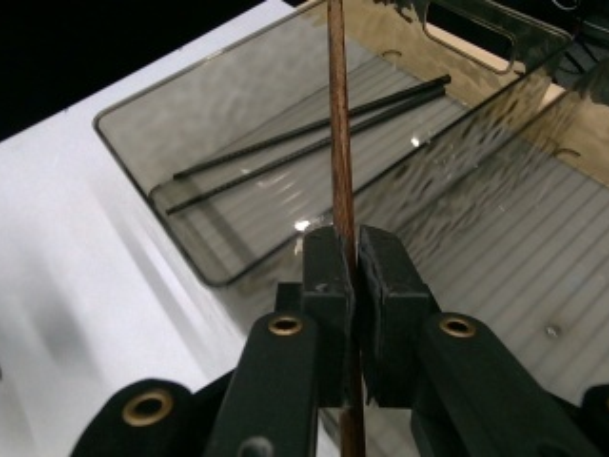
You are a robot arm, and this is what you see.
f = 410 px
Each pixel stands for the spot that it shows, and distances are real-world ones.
Euclidean pixel 533,147–pixel 510,305: 0.10m
pixel 510,305 or pixel 4,277 farther away: pixel 4,277
pixel 231,52 distance from viewpoint: 0.28m
pixel 490,113 distance from lens: 0.23m
